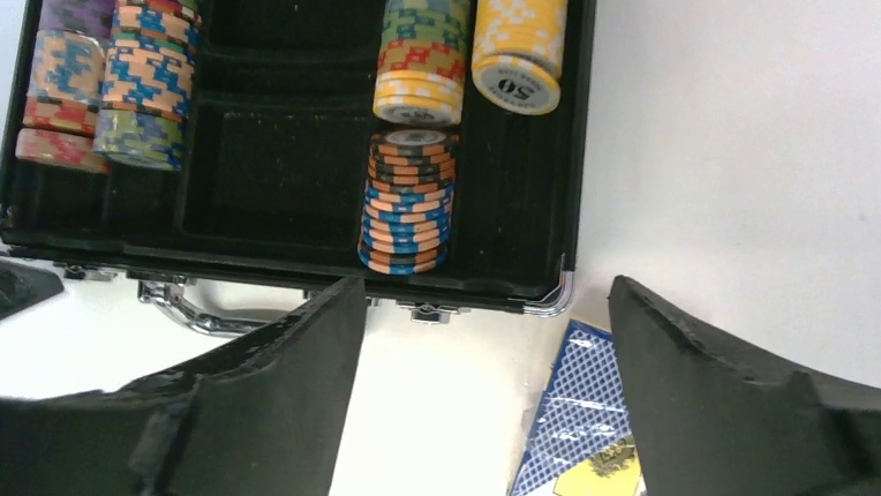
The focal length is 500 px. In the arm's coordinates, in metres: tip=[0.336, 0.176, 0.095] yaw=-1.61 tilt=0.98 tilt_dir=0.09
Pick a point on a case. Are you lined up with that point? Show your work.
Case: pixel (249, 217)
Spot straight below the gripper: (513, 279)
Gap right in the picture: about -0.140 m
Gap up in the picture: about 0.031 m
Picture right, in the arm's axes = (cos(yaw), sin(yaw)) = (cos(-1.61), sin(-1.61)) = (-0.039, -0.999)
Picture up, in the arm's axes = (-sin(yaw), cos(yaw)) = (0.999, -0.039)
Move = gap right * picture right + gap up * picture up = -0.140 * (-0.039, -0.999) + 0.031 * (0.999, -0.039) = (0.036, 0.139) m
Goal = tip + move = (0.336, 0.176) + (0.036, 0.139) = (0.372, 0.315) m
Distance to move = sqrt(0.036^2 + 0.139^2) = 0.144 m
Lined up (within 0.02 m)? 0.144 >= 0.02, so no
